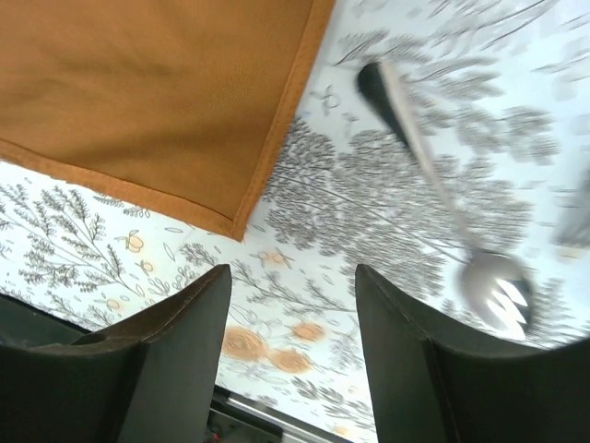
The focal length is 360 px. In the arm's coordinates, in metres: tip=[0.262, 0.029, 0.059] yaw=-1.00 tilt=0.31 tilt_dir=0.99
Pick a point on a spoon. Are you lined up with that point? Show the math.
Spoon: at (496, 288)
Where the gripper would land: (306, 205)
Error right in the image ≈ 0.104 m
Error up in the image ≈ -0.037 m
Image right, in the arm's axes = (cos(yaw), sin(yaw)) = (cos(-1.00), sin(-1.00)) = (0.540, -0.841)
Image up, in the arm's axes = (-sin(yaw), cos(yaw)) = (0.841, 0.540)
Move = error right × image right + error up × image up = 0.104 × (0.540, -0.841) + (-0.037) × (0.841, 0.540) = (0.025, -0.107) m
New position = tip + move = (0.262, 0.029) + (0.025, -0.107) = (0.287, -0.078) m
Distance to move = √(0.025² + (-0.107)²) = 0.110 m
Lined up (within 0.02 m)? 0.110 ≥ 0.02, so no
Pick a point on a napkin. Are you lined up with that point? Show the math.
Napkin: at (158, 92)
Where the gripper would land: (306, 205)
Error right in the image ≈ -0.070 m
Error up in the image ≈ 0.057 m
Image right, in the arm's axes = (cos(yaw), sin(yaw)) = (cos(-1.00), sin(-1.00)) = (0.540, -0.841)
Image up, in the arm's axes = (-sin(yaw), cos(yaw)) = (0.841, 0.540)
Move = error right × image right + error up × image up = -0.070 × (0.540, -0.841) + 0.057 × (0.841, 0.540) = (0.010, 0.090) m
New position = tip + move = (0.262, 0.029) + (0.010, 0.090) = (0.272, 0.119) m
Distance to move = √(0.010² + 0.090²) = 0.091 m
Lined up (within 0.02 m)? 0.091 ≥ 0.02, so no
